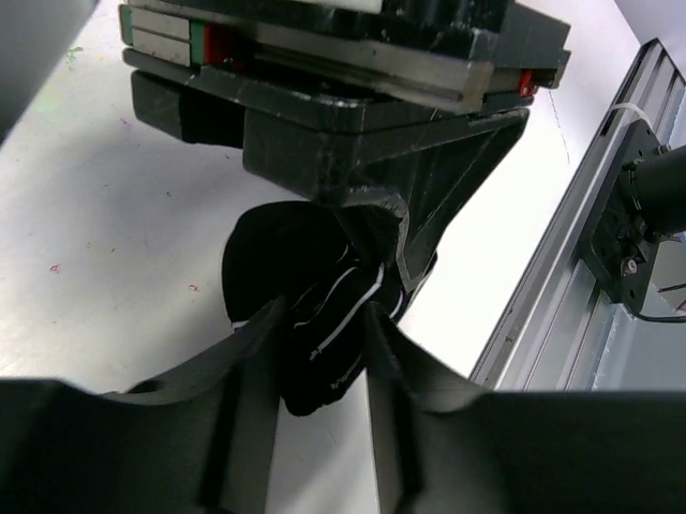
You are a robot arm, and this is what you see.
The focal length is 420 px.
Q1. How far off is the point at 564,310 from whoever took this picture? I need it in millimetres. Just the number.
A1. 266

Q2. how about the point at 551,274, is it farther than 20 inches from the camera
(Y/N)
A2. N

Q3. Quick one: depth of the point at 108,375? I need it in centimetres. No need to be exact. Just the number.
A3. 13

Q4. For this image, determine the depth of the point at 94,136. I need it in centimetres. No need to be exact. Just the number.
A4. 15

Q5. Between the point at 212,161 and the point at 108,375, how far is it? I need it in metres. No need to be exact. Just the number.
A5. 0.09

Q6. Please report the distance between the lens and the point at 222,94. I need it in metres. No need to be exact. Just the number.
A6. 0.07

